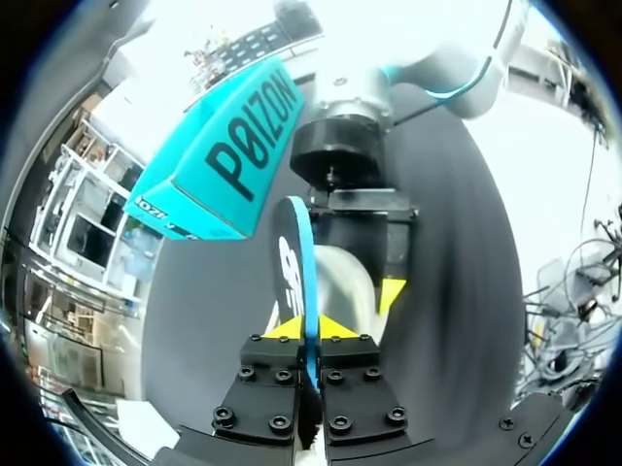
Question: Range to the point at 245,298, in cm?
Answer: 26.9 cm

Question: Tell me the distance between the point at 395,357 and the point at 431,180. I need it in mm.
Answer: 220 mm

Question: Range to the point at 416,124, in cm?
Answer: 28.2 cm

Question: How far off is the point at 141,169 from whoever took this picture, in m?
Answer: 1.807 m

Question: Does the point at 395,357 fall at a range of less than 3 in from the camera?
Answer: no

